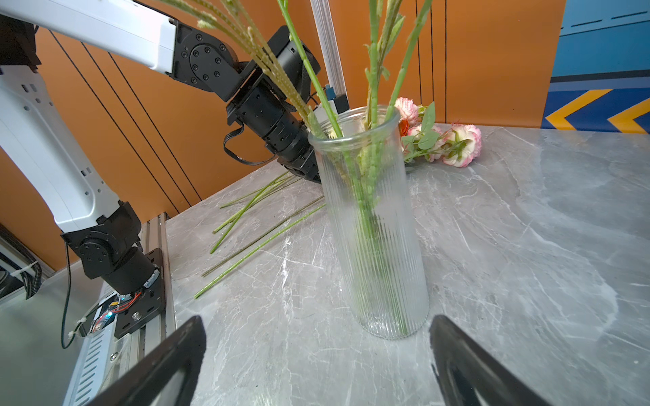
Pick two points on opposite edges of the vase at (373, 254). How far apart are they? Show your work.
Physical size ≈ 21.0 cm
Opposite edges: (351, 110), (387, 338)
Apparent size = √((387 − 351)² + (338 − 110)²) = 231 px
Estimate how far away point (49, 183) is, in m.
0.297
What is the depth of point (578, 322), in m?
0.198
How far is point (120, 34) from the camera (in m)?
0.246
